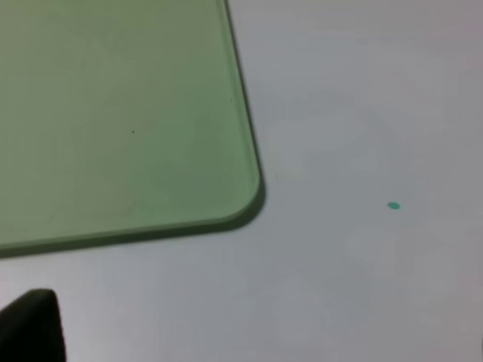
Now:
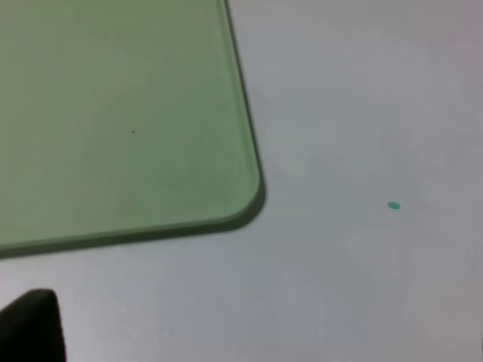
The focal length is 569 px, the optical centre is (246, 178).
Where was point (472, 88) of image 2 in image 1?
[470, 89]
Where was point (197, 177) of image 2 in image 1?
[196, 177]
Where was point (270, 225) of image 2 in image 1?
[269, 225]
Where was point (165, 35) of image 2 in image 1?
[164, 34]
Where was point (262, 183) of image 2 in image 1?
[262, 183]
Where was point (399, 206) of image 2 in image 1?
[398, 207]
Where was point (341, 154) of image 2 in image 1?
[340, 154]
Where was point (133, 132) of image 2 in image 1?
[132, 132]
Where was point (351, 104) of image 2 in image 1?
[350, 104]
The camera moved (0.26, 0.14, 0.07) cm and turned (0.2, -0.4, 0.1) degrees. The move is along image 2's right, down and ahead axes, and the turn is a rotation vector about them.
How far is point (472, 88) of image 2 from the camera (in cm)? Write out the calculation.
In image 1: (470, 89)
Lens distortion: small
With the camera's turn undone = (470, 89) rotated by (-0.2, 0.4, -0.1) degrees = (474, 90)
Shift in x = 474 - 472 = 2 px, too small to triangulate
Estimated depth ≈ 46.1 cm
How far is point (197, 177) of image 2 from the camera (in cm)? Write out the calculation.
In image 1: (196, 177)
Lens distortion: small
With the camera's turn undone = (196, 177) rotated by (-0.2, 0.4, -0.1) degrees = (200, 179)
Shift in x = 200 - 197 = 3 px, too small to triangulate
Estimated depth ≈ 40.1 cm
